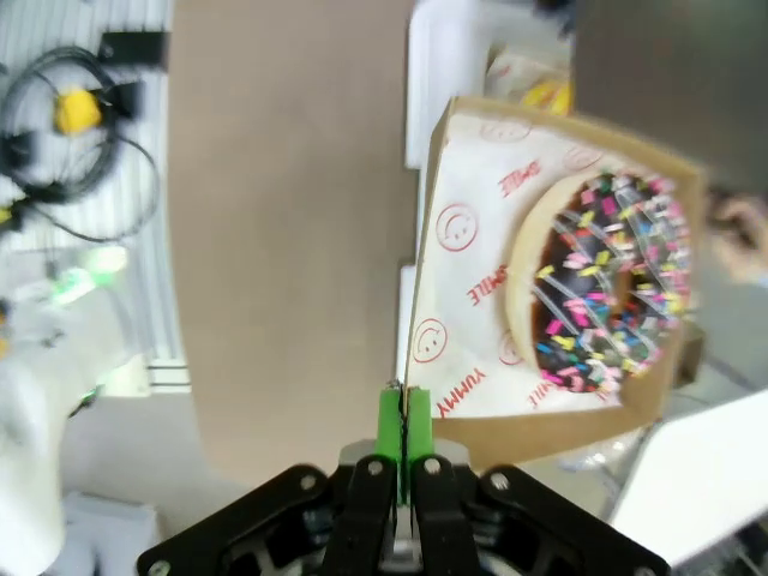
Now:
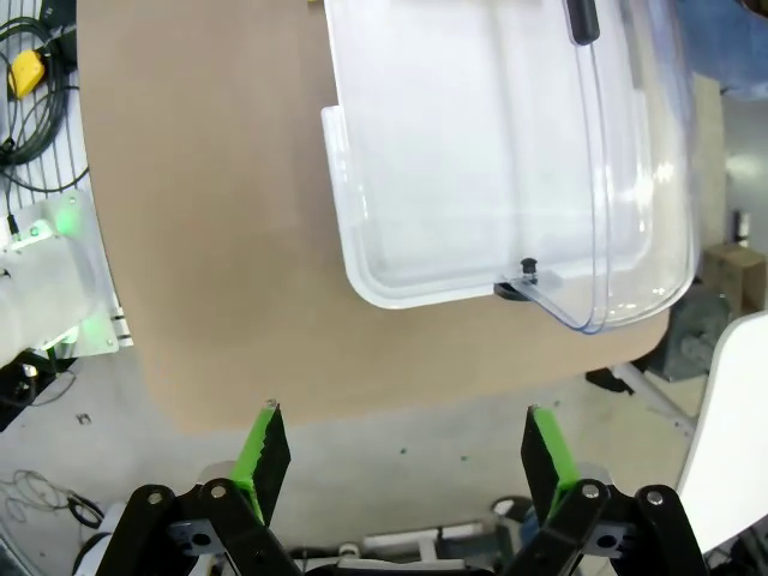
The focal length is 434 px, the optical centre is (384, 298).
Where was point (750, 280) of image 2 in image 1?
[690, 354]
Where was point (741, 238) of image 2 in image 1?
[688, 311]
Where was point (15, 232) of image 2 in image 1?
[54, 279]
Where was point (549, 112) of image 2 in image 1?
hidden
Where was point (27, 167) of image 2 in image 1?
[66, 209]
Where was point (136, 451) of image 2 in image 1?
[98, 448]
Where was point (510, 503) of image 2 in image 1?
hidden
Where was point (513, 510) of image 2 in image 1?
hidden
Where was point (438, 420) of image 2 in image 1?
hidden
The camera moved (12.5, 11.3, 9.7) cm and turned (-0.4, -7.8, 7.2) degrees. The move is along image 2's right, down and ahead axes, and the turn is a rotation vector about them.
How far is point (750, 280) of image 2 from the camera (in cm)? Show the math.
Match in image 1: (690, 354)
Lens distortion: too large to triangulate
Depth by eye ~ 117.9 cm
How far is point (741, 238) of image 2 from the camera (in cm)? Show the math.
Match in image 1: (688, 311)
Lens distortion: too large to triangulate
Depth by eye ~ 130.7 cm
